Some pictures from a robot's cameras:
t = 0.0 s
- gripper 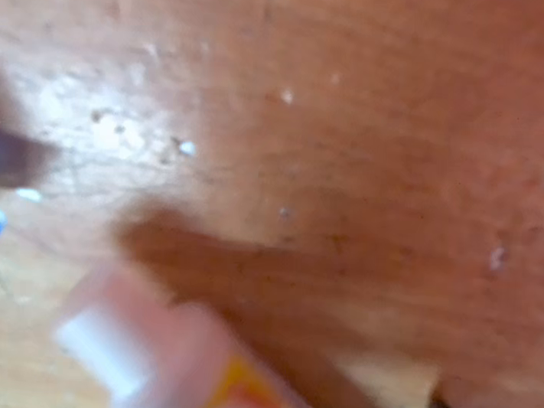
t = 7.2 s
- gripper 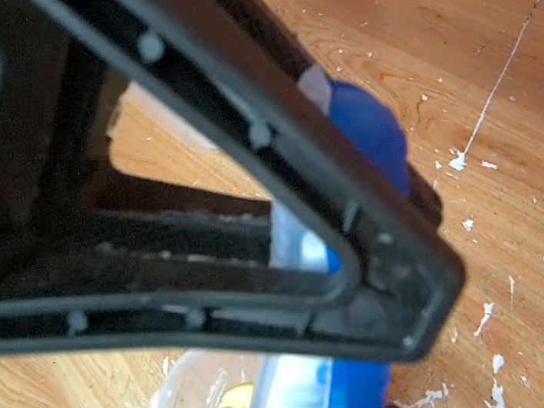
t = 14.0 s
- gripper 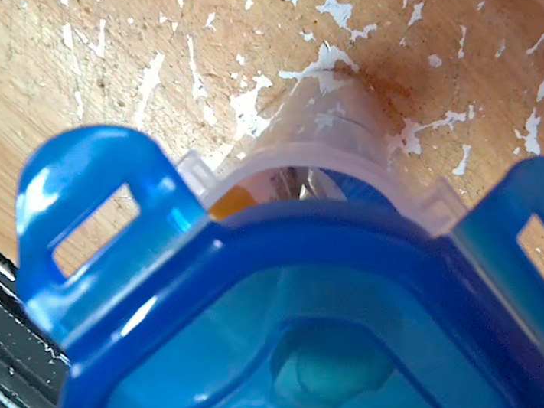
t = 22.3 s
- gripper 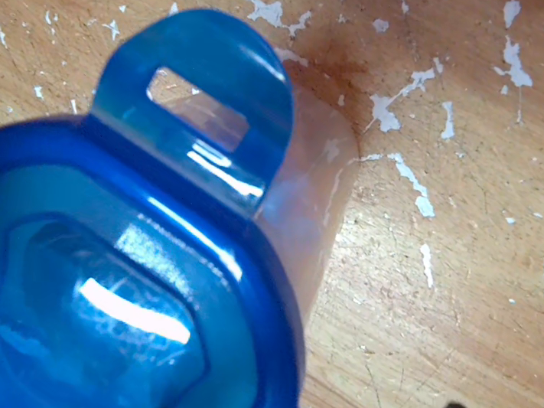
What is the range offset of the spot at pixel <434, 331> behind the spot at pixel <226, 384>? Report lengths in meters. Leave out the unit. 0.143
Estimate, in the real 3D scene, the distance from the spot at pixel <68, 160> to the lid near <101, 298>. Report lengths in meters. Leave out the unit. 0.025
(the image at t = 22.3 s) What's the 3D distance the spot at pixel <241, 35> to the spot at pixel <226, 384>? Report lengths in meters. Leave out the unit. 0.058
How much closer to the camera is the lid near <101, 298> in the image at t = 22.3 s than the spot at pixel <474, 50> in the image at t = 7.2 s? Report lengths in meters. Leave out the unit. 0.281
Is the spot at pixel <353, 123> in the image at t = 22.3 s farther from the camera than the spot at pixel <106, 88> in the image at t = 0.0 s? Yes
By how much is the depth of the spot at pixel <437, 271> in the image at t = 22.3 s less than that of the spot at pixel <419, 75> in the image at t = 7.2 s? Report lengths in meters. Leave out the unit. 0.161
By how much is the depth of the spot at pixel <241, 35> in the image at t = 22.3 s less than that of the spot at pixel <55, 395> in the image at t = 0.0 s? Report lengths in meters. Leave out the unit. 0.020
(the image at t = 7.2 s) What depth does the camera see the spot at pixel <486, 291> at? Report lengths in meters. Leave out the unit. 0.317
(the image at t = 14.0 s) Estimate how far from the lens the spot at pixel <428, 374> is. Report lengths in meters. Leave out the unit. 0.086
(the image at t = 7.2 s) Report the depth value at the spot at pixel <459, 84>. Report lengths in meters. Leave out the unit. 0.375
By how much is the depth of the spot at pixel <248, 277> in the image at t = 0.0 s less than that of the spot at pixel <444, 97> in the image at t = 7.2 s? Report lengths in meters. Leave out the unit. 0.294
